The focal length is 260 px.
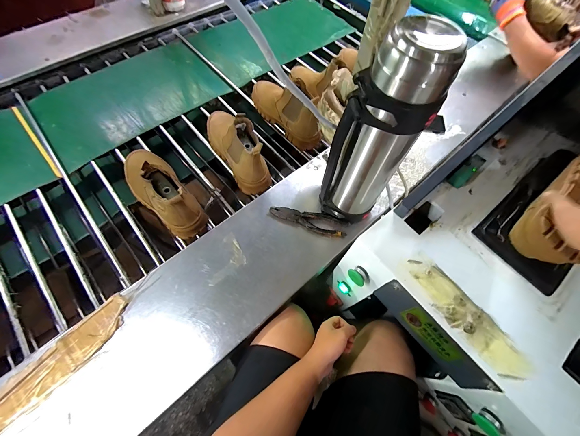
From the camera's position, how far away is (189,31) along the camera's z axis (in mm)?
1124

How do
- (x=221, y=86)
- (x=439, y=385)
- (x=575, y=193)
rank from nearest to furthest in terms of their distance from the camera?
1. (x=575, y=193)
2. (x=439, y=385)
3. (x=221, y=86)

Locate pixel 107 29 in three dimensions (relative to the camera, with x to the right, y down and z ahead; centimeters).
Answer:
(-75.1, -77.1, 106.7)

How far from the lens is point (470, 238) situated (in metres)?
0.479

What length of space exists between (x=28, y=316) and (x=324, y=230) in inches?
49.07

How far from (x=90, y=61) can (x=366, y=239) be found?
3.861 ft

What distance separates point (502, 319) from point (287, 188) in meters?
0.502

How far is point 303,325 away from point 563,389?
1.331ft

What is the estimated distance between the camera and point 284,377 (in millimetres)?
456

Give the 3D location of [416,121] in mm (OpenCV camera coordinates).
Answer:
(179, -136, 369)

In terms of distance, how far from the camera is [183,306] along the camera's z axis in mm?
534

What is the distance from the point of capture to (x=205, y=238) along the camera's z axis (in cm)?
60.8

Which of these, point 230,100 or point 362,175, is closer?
point 362,175

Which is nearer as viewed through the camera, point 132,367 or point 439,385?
point 132,367

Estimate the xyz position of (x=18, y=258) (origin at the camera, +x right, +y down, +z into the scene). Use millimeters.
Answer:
(-945, 142, 906)

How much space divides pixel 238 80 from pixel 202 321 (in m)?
1.199

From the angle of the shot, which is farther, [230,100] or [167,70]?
[230,100]

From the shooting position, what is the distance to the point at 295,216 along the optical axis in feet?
2.070

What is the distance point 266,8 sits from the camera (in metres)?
1.262

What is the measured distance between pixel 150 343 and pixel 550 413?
652 millimetres

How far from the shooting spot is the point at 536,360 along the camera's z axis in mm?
396

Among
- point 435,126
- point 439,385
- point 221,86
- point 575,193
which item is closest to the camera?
point 575,193

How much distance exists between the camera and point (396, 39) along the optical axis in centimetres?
31.6
